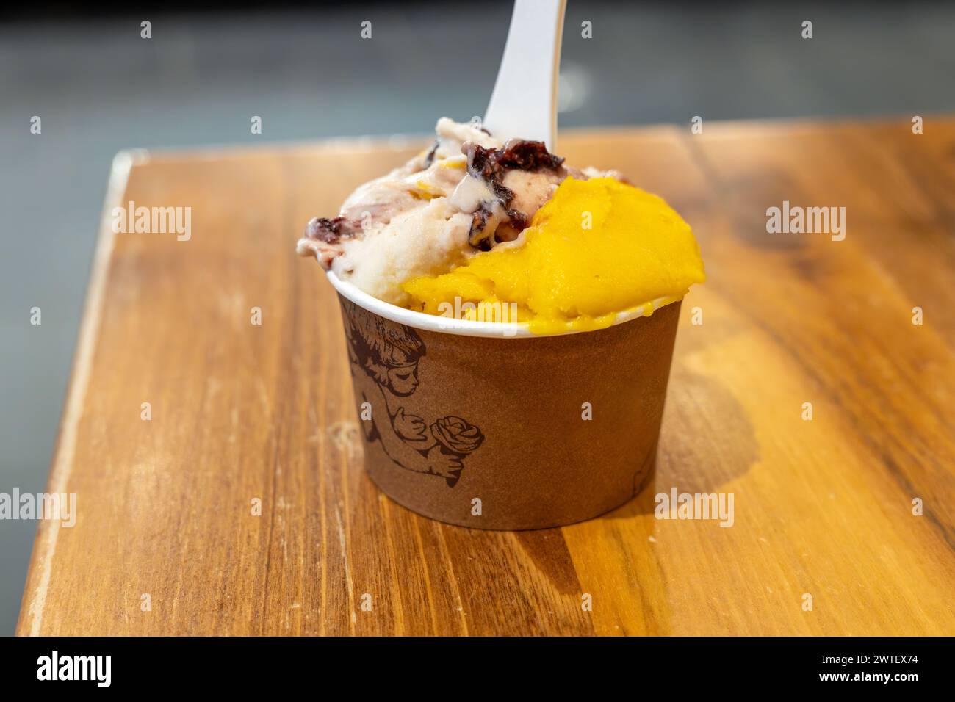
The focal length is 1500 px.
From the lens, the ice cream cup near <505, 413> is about 38.9 cm away.
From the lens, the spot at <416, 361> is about 38.8 cm away.
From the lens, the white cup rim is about 37.2 cm away.
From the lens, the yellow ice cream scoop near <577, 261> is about 37.7 cm away.
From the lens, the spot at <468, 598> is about 39.2 cm away.
